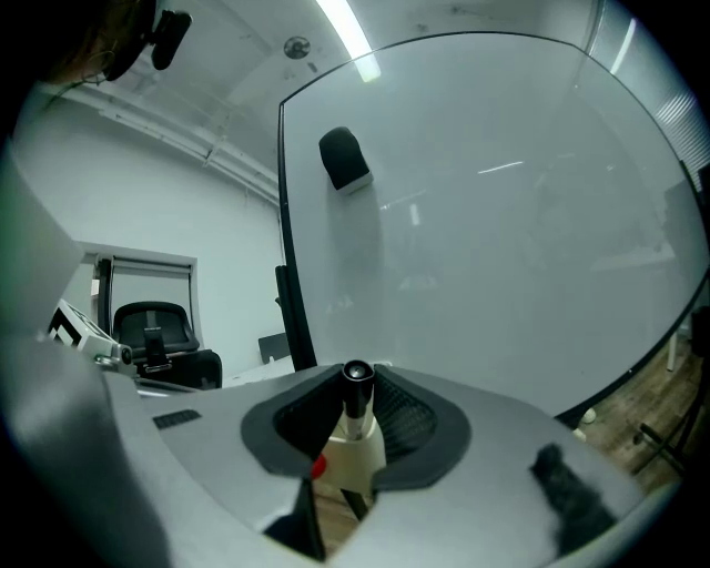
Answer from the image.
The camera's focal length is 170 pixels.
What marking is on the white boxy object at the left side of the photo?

It has a bold, blocky black-and-white pattern.

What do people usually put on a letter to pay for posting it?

A postage stamp

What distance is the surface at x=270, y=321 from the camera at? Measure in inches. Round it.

Approximately 71 inches.

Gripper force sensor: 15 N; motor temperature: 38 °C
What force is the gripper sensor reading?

15 N

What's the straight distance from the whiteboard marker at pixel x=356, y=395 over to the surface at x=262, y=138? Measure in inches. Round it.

roughly 119 inches

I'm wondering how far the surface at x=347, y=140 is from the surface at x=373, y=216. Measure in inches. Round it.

About 5 inches, straight-line.

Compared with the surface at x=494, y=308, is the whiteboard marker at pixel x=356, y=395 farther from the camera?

No

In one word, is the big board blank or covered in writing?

Blank

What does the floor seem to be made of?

The floor looks like brown wood or a wood-look material.

